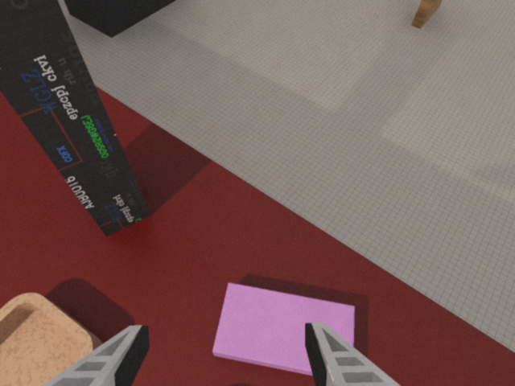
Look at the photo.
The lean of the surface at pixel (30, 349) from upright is 90 degrees.
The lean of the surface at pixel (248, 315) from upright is 90 degrees.
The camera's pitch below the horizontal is 57 degrees.
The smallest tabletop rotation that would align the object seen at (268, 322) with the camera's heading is 83 degrees.
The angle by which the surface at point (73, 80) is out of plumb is 0 degrees.
